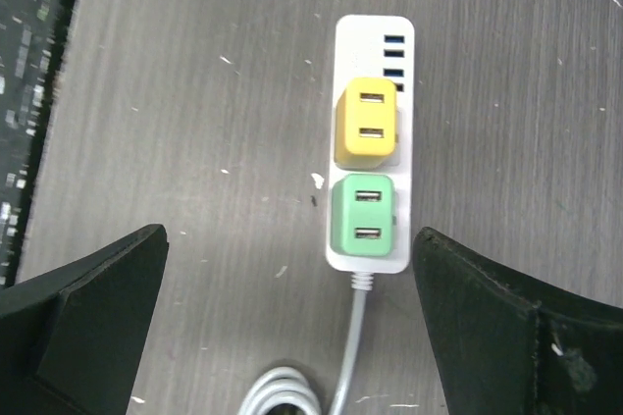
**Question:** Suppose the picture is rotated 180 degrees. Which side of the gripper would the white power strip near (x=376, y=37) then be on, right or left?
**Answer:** Left.

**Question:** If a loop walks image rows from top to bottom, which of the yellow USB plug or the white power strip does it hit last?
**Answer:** The yellow USB plug.

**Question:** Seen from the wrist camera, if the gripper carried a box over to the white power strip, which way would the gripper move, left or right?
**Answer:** Right.

